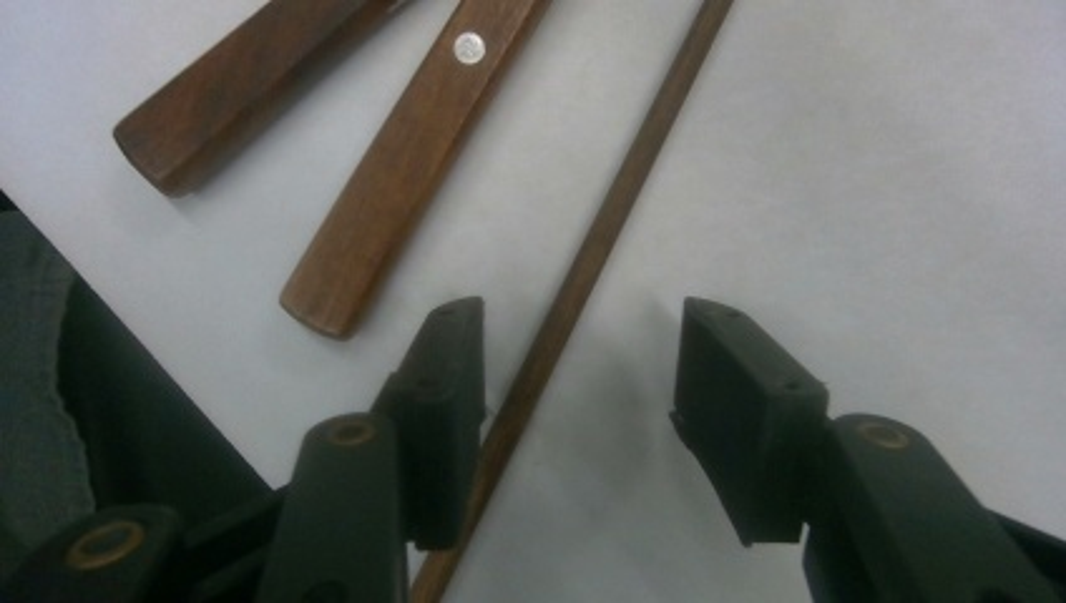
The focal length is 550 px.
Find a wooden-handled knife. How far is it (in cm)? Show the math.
Pixel: (413, 152)
Edges: (379, 134), (444, 172)
Span in pixels = √((444 − 379)² + (172 − 134)²) = 75 px
True span ≈ 1.4 cm
Distance from the camera = focal length × true span / span in pixels = 550 × 1.4 / 75 = 10.3 cm
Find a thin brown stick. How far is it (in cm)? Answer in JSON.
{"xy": [556, 327], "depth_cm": 11.4}
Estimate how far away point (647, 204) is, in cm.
11.4
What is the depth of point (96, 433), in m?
0.167
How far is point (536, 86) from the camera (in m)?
0.113
